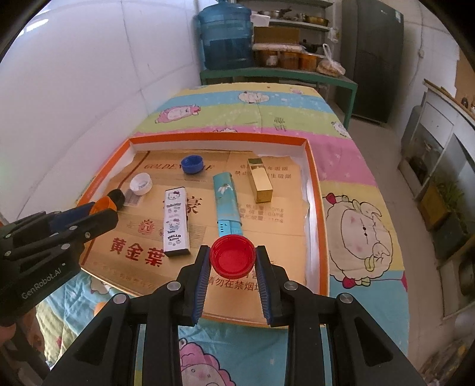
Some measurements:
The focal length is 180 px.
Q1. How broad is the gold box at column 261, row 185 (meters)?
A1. roughly 0.021 meters

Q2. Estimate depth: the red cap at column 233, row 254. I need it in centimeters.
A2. roughly 12.3 centimeters

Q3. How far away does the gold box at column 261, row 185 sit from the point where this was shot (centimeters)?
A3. roughly 19.2 centimeters

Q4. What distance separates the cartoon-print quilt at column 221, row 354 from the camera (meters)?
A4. roughly 0.111 meters

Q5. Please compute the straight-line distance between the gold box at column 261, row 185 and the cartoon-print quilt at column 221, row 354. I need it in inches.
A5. roughly 6.6 inches

